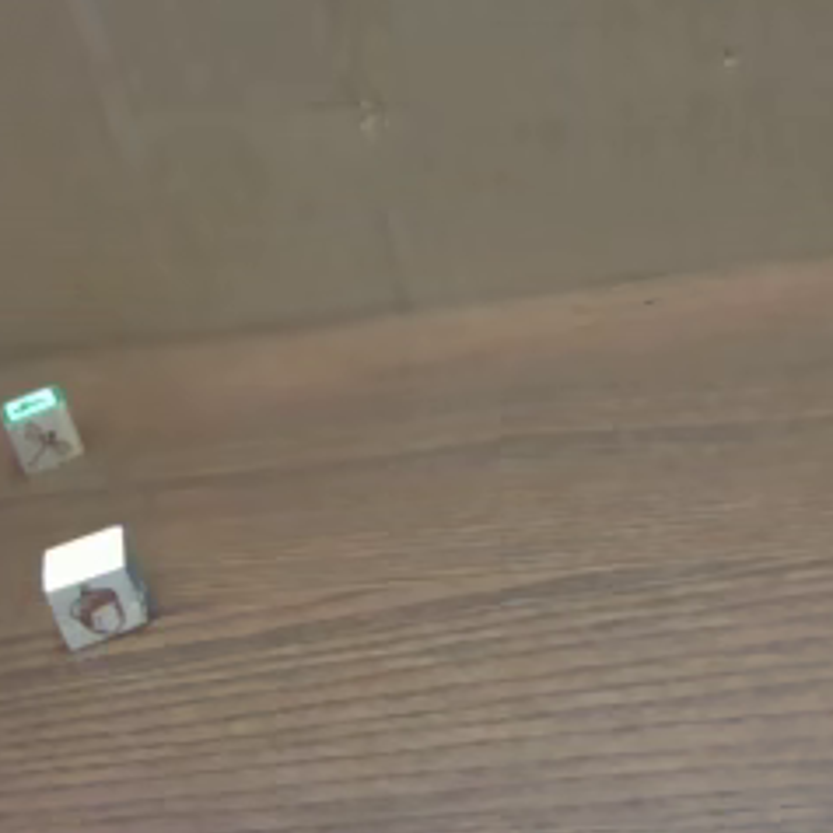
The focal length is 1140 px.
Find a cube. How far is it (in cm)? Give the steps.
Location: (92, 582)
Edge pixels: (77, 539), (111, 635)
Span in the image = sqrt((111 - 77)**2 + (635 - 539)**2) = 102 px
True span ~ 3.8 cm
Distance from the camera = focal length * true span / span in the image = 1140 * 3.8 / 102 = 42.5 cm
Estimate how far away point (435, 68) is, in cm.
59.2
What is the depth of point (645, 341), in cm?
55.9
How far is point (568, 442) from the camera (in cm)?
48.7
